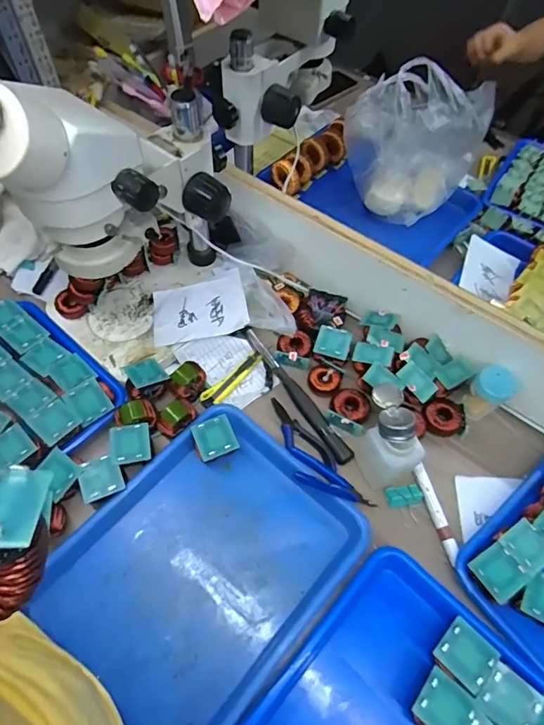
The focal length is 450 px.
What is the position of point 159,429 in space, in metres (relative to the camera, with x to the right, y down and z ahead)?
(-0.139, 0.083, 0.558)

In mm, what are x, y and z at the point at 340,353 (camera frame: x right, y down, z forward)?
(93, -13, 614)

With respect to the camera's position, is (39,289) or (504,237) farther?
(504,237)

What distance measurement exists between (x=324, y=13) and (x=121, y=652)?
82.7 centimetres

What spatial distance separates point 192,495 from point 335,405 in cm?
21.5

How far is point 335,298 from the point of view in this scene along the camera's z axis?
666mm

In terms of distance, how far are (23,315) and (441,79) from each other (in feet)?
2.240

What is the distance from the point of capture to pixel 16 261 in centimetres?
70.4

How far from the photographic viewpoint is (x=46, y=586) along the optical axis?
48.1 centimetres

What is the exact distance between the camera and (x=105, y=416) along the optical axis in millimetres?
561

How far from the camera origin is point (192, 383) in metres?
0.591

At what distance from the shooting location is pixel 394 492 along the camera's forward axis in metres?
0.546

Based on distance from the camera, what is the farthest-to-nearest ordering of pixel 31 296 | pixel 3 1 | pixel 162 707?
pixel 3 1 > pixel 31 296 > pixel 162 707

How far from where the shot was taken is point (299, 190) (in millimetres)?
779

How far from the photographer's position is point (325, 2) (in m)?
0.613

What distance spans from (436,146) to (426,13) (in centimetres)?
155.1

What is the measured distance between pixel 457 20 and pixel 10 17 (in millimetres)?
1616

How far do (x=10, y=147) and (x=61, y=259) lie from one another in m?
0.170

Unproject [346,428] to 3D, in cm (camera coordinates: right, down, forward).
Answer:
(9.7, 8.6, 58.7)

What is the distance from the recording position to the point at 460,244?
0.787m

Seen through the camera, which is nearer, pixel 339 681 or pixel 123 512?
pixel 339 681

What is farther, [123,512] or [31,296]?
[31,296]

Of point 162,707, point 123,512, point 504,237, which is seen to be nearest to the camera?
point 162,707
